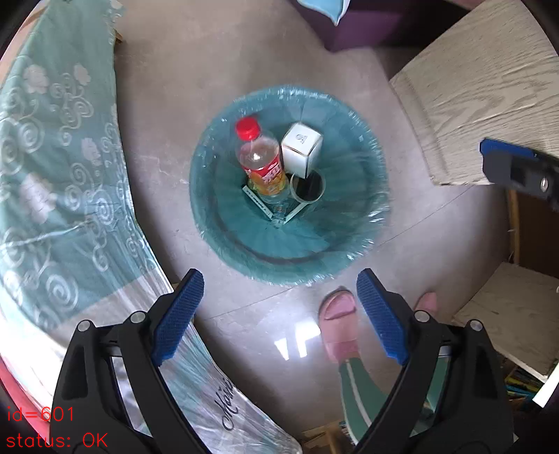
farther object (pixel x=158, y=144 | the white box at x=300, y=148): Pixel x=158, y=144.
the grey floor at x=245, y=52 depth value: 0.456 meters.
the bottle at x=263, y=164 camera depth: 0.298 meters.
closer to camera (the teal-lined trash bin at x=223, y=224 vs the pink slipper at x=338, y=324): The teal-lined trash bin.
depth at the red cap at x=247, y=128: 0.254 meters.
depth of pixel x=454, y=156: 0.392 meters.
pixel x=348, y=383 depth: 0.359 meters.
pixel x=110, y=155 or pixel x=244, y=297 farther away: Pixel x=244, y=297.
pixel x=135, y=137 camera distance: 0.455 meters.
